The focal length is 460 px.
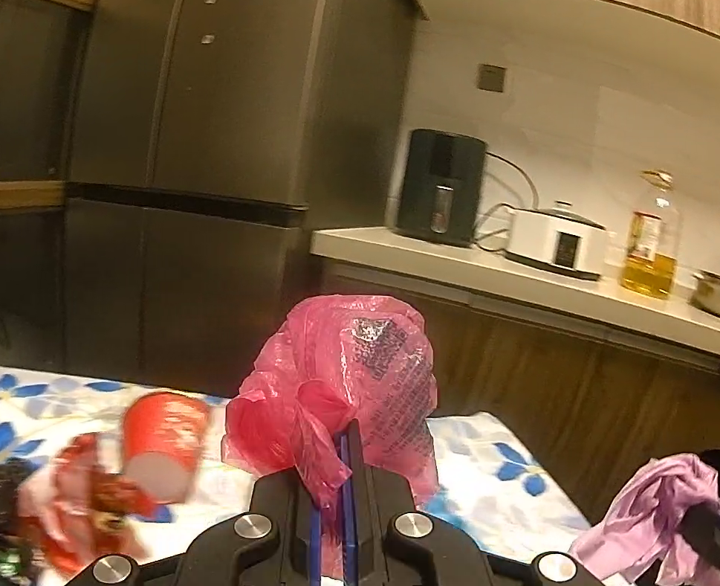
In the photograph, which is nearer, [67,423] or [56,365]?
[67,423]

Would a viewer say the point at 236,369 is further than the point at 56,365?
No

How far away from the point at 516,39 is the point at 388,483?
154.2 centimetres

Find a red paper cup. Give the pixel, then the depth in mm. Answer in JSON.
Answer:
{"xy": [164, 442], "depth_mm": 298}

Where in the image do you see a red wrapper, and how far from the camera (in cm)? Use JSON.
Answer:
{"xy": [82, 509], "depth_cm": 20.6}

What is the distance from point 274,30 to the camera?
78.8cm

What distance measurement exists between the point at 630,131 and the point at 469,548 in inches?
59.60

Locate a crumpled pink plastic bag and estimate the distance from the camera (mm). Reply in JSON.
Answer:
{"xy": [365, 382], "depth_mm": 123}

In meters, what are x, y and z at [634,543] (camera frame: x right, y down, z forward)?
(0.119, 0.103, 0.148)

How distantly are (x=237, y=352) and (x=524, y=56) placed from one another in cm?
123.2

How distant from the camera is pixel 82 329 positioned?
109.1 cm

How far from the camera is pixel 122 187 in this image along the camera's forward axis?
966mm

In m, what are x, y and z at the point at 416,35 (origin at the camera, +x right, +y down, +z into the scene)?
(0.198, -0.862, 1.358)

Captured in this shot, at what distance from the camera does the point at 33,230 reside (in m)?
1.05

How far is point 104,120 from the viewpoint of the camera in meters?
0.96

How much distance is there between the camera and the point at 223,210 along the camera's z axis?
88.5cm

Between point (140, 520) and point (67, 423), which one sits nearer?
point (140, 520)

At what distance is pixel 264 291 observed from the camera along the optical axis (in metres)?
0.89

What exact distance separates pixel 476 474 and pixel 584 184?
44.62 inches

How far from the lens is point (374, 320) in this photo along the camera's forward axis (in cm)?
13.6
